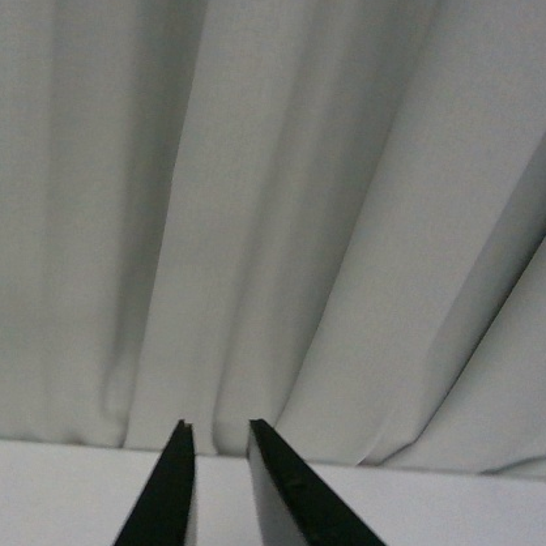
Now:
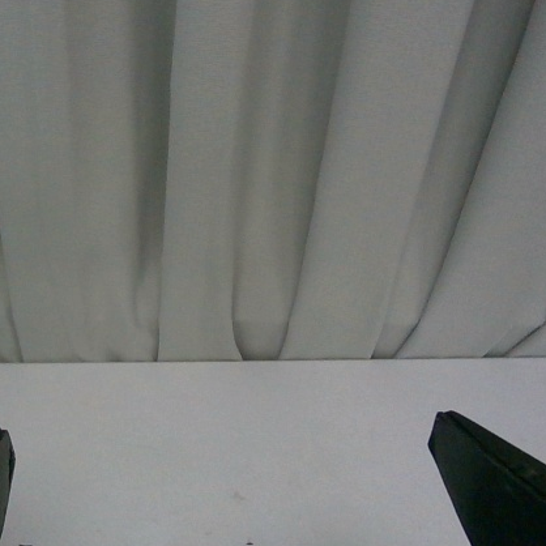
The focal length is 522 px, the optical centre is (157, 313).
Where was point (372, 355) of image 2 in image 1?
[361, 462]
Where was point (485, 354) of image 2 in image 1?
[479, 472]
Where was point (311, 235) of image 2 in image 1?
[314, 346]
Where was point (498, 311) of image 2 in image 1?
[503, 435]
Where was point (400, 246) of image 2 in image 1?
[411, 366]
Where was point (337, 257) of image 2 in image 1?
[339, 370]
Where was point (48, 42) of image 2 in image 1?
[26, 109]
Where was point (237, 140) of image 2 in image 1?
[243, 240]
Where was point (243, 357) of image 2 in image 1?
[219, 453]
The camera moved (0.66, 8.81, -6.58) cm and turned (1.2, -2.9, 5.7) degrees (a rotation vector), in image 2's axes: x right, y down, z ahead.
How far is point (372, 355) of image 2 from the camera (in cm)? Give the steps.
Same point in image 1: (361, 462)
Lens distortion: small
Without the rotation = (361, 462) rotated by (-1.2, 2.9, -5.7) degrees = (408, 454)
Shift in y = 454 - 355 = 99 px
Pixels from centre = 454 - 313 = 141 px
Depth = (focal length * move down - pixels from centre * move ahead) / shift = (522 * 8.81 - 141 * (-6.58)) / 99 = (4598.82 - (-927.78)) / 99 = 5526.6 / 99 = 55.8 cm
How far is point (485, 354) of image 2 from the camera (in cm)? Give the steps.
Same point in image 1: (479, 472)
Lens distortion: small
Without the rotation = (479, 472) rotated by (-1.2, 2.9, -5.7) degrees = (534, 454)
Shift in y = 454 - 354 = 100 px
Pixels from centre = 454 - 313 = 141 px
Depth = (focal length * move down - pixels from centre * move ahead) / shift = (522 * 8.81 - 141 * (-6.58)) / 100 = (4598.82 - (-927.78)) / 100 = 5526.6 / 100 = 55.3 cm
